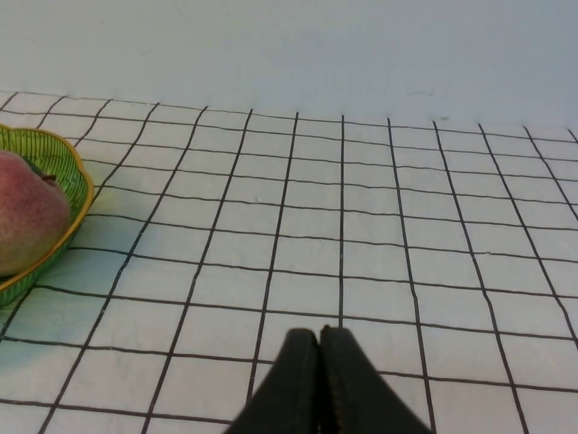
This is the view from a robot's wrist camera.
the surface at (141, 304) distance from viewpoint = 354mm.
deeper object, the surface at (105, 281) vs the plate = The plate.
